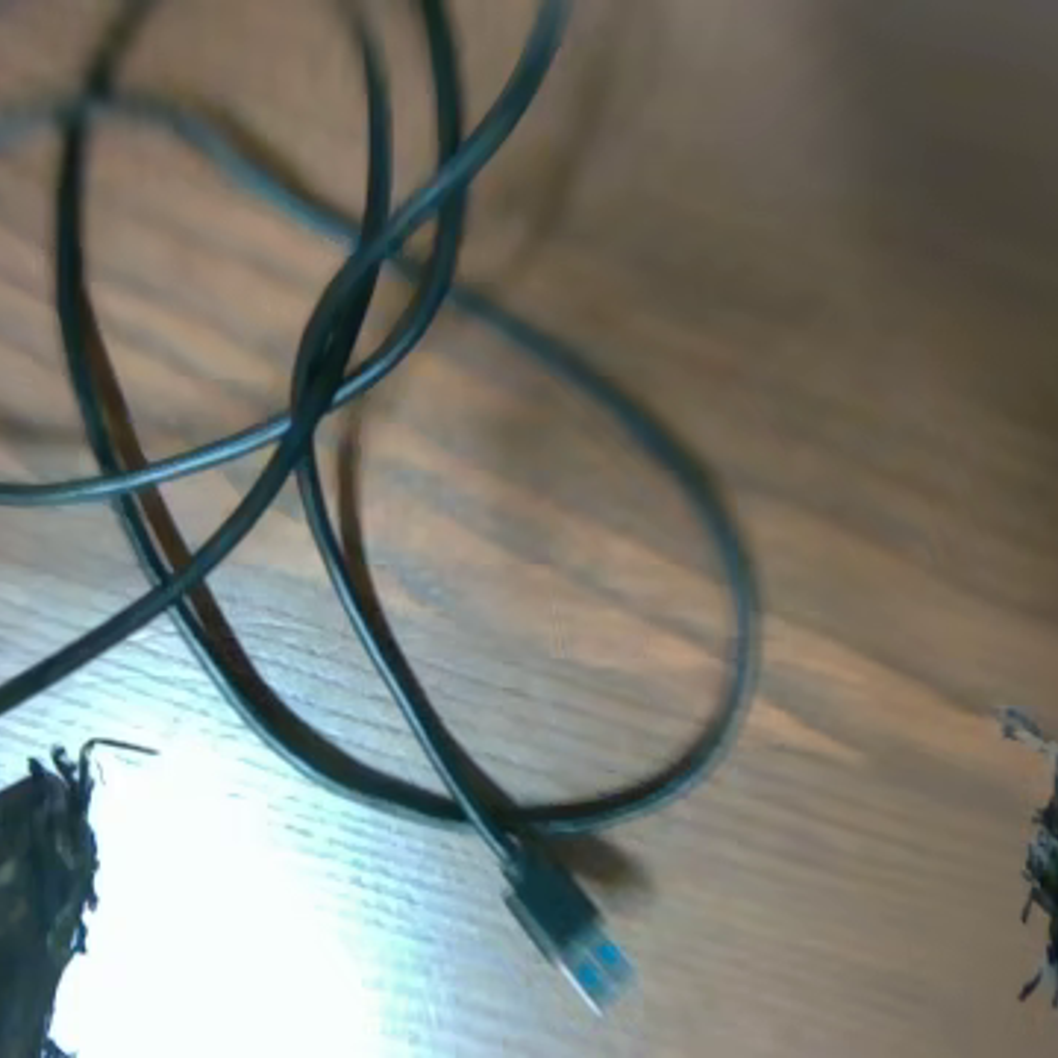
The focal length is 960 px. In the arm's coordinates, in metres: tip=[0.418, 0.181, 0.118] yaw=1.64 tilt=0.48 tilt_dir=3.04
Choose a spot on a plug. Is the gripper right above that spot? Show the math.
Plug: at (559, 915)
Spot straight below the gripper: (496, 700)
Offset right in the picture ≈ 0.015 m
Offset up in the picture ≈ -0.049 m
Picture right, in the arm's axes = (cos(yaw), sin(yaw)) = (cos(1.64), sin(1.64)) = (-0.069, 0.998)
Picture up, in the arm's axes = (-sin(yaw), cos(yaw)) = (-0.998, -0.069)
Move = offset right × picture right + offset up × picture up = 0.015 × (-0.069, 0.998) + (-0.049) × (-0.998, -0.069) = (0.048, 0.018) m
Target = tip + move = (0.418, 0.181) + (0.048, 0.018) = (0.466, 0.199) m
Distance to move = √(0.048² + 0.018²) = 0.051 m
Lined up (within 0.02 m)? 0.051 ≥ 0.02, so no
